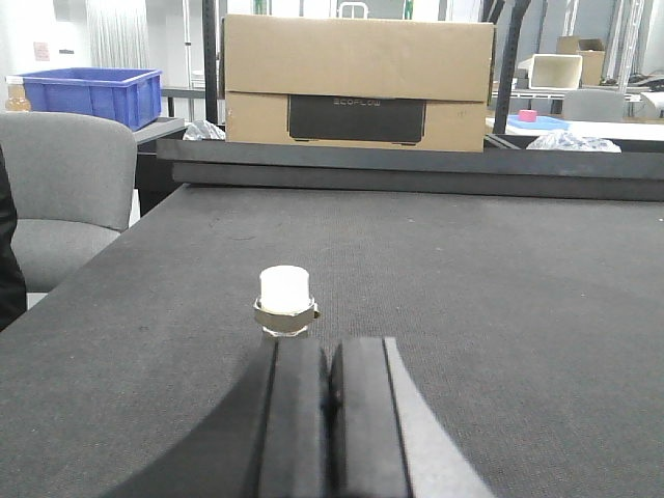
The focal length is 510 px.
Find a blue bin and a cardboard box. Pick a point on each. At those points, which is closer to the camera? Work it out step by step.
Blue bin: at (90, 92), depth ≈ 147.7 cm
Cardboard box: at (359, 80), depth ≈ 92.3 cm
Depths: 92.3 < 147.7
Closer: cardboard box
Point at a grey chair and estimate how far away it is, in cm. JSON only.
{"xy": [57, 191], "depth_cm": 122.6}
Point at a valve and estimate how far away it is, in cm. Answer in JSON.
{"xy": [283, 302], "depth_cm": 34.6}
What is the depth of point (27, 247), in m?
1.20
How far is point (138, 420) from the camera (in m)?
0.34
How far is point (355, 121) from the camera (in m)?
0.94
